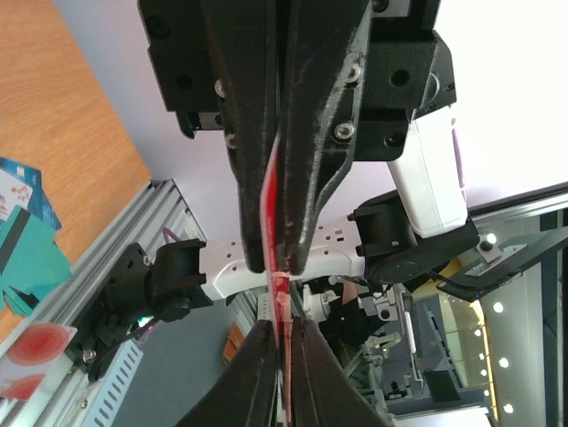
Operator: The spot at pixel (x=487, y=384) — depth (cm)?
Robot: 380.6 centimetres
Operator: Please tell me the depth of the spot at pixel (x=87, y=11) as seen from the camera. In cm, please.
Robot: 56.8 centimetres
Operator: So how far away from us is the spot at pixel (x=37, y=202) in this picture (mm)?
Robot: 414 millimetres
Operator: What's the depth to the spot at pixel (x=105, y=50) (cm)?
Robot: 59.8 centimetres
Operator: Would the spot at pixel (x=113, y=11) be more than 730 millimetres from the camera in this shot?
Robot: no
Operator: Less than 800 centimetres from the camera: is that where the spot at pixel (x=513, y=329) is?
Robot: yes
